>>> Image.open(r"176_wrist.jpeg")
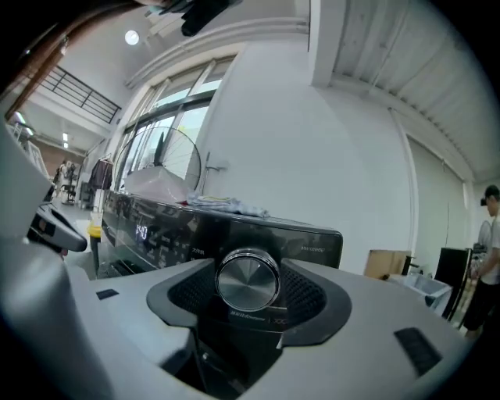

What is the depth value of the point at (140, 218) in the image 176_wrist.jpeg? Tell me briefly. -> Roughly 15.7 cm from the viewpoint.
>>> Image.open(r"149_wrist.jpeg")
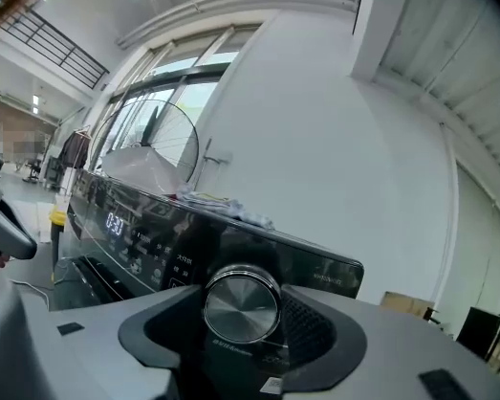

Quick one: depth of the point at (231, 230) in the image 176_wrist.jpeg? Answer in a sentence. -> It's roughly 13.2 cm from the lens.
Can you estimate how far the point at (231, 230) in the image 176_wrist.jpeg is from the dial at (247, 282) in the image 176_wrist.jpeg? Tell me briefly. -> Approximately 5.8 cm.
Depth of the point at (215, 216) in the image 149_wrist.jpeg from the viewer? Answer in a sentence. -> The camera is 13.4 cm from the point at (215, 216) in the image 149_wrist.jpeg.
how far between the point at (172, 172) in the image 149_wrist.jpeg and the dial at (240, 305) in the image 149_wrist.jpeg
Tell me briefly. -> Roughly 29.1 cm.
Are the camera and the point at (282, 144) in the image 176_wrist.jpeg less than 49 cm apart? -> No
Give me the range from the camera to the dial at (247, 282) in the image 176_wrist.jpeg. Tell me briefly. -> Estimated at 10.2 cm.
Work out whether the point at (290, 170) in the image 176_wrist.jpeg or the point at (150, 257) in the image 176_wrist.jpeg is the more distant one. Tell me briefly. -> Looks like the point at (290, 170) in the image 176_wrist.jpeg.
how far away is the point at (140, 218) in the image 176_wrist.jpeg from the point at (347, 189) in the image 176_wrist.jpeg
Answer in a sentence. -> I get 113.3 cm.
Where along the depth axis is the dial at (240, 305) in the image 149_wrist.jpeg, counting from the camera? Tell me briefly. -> Estimated at 10.0 cm.
